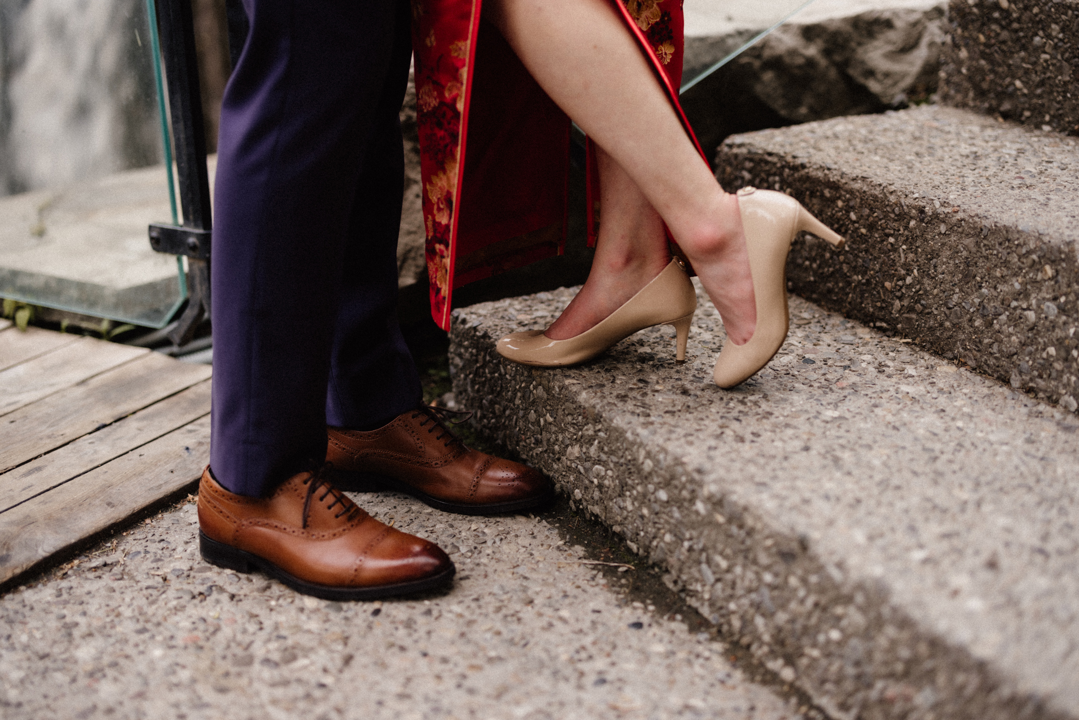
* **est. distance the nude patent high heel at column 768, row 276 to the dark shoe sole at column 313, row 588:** 0.57 m
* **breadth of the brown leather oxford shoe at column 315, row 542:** 0.12 m
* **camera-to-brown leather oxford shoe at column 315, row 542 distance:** 1.25 m
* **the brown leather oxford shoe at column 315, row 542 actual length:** 0.27 m
